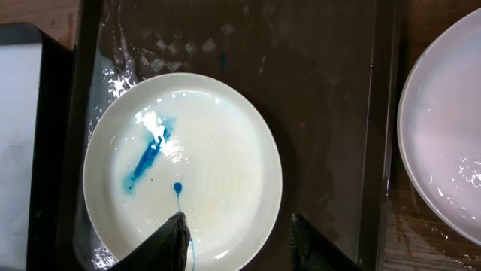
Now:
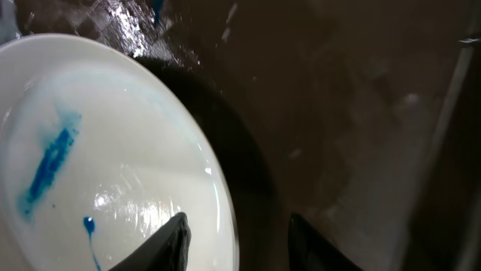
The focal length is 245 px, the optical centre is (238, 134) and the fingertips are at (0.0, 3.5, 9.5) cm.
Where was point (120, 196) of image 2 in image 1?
[201, 164]
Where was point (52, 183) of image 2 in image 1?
[152, 164]
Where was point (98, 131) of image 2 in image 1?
[188, 126]
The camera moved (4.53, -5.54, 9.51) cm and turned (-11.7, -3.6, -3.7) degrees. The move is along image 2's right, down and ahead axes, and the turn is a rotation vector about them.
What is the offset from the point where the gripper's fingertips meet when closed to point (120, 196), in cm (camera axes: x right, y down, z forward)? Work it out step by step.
In image 1: (201, 164)
Lens distortion: small
Corrected for the turn = (201, 164) rotated by (11.7, 3.6, 3.7) degrees = (217, 112)
Parallax in x = 217 − 120 = 97 px
Pixels from centre = 217 − 238 = -21 px
Depth = (focal length × move right − pixels from centre × move ahead) / parallax = (245 × 4.53 − (-21) × 9.51) / 97 = (1109.85 − (-199.71)) / 97 = 1309.56 / 97 = 13.5 cm
Right of the camera = (x − centre x) × depth / focal length = (120 − 238) × 13.5 / 245 = -6.5 cm
Down from the camera = (y − centre y) × depth / focal length = (196 − 134) × 13.5 / 245 = 3.4 cm
From the fingertips = (right, down, depth) − fingertips = (-6.5, 3.4, 13.5) − (0.0, 3.5, 9.5) = (-6.5, -0.1, 4.0) cm
If I closed now, would that point be between the fingertips? no
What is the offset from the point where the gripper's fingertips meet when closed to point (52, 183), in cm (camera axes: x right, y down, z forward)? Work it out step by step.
In image 1: (152, 164)
Lens distortion: small
Corrected for the turn = (152, 164) rotated by (11.7, 3.6, 3.7) degrees = (169, 109)
Parallax in x = 169 − 52 = 117 px
Pixels from centre = 169 − 238 = -69 px
Depth = (focal length × move right − pixels from centre × move ahead) / parallax = (245 × 4.53 − (-69) × 9.51) / 117 = (1109.85 − (-656.19)) / 117 = 1766.04 / 117 = 15.1 cm
Right of the camera = (x − centre x) × depth / focal length = (52 − 238) × 15.1 / 245 = -11.5 cm
Down from the camera = (y − centre y) × depth / focal length = (183 − 134) × 15.1 / 245 = 3.0 cm
From the fingertips = (right, down, depth) − fingertips = (-11.5, 3.0, 15.1) − (0.0, 3.5, 9.5) = (-11.5, -0.5, 5.6) cm
If I closed now, would that point be between the fingertips? no
